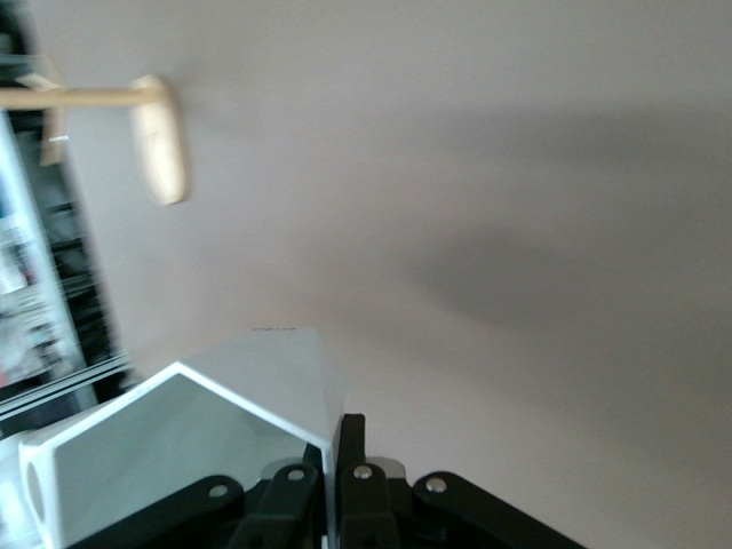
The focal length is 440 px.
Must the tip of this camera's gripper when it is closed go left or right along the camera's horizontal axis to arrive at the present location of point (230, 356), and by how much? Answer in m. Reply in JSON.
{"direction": "left", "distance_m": 0.040}

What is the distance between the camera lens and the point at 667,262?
0.297 m

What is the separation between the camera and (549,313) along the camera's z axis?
1.212ft

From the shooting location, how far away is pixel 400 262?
0.475 m

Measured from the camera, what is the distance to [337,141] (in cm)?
48.9

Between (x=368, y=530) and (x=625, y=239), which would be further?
(x=625, y=239)

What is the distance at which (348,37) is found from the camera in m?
0.434

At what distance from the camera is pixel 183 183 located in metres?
0.801

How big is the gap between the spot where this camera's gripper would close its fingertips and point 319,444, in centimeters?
3.8

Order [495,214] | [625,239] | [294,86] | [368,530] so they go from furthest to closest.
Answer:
1. [294,86]
2. [495,214]
3. [625,239]
4. [368,530]

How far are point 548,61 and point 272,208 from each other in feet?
1.349

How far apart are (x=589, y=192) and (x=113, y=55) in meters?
0.930

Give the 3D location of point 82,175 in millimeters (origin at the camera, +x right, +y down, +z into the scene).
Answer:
(-830, -292, 1272)

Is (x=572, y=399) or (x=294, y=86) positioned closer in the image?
(x=572, y=399)

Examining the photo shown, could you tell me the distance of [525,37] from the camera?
0.318 metres

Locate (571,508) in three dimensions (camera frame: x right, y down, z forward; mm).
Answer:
(191, 219, 413)

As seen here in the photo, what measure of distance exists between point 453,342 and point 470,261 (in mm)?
93

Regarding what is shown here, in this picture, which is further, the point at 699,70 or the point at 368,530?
the point at 699,70

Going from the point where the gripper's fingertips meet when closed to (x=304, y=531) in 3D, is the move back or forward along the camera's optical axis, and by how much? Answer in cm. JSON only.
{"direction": "back", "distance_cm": 6.4}

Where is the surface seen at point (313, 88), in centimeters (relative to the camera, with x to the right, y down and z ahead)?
(-6.1, -20.9, 49.1)

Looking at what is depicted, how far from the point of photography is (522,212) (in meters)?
0.360

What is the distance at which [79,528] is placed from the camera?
134 mm

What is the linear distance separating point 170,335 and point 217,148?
62.8 centimetres

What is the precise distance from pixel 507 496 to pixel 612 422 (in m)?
0.166

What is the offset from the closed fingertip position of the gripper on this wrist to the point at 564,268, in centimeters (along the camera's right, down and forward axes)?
(16.5, -6.6, 18.5)

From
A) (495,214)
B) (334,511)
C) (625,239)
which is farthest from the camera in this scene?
(495,214)

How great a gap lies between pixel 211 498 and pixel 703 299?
319mm
